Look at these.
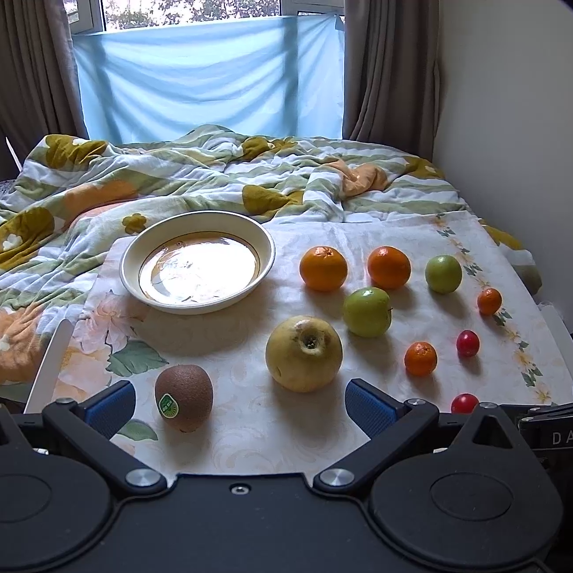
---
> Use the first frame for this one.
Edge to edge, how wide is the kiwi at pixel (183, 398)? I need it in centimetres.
5.0 cm
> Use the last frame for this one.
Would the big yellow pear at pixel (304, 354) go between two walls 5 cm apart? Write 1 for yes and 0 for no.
0
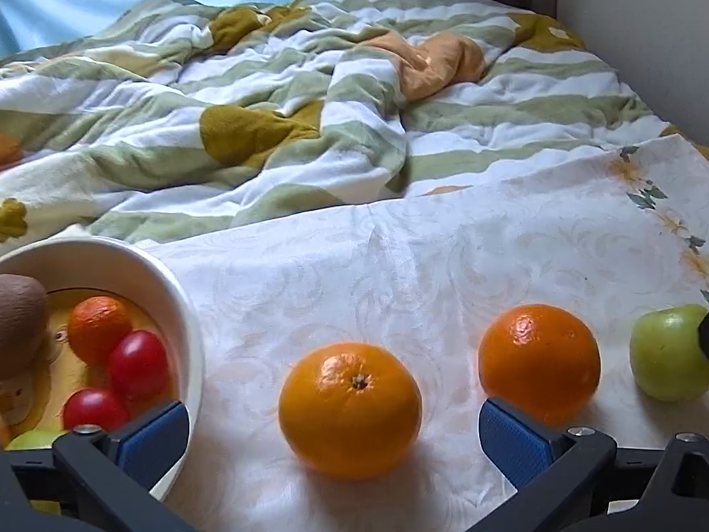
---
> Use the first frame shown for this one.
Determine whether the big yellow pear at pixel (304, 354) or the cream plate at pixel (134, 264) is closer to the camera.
the big yellow pear
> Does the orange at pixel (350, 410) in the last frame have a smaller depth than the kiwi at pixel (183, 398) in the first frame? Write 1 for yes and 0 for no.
1
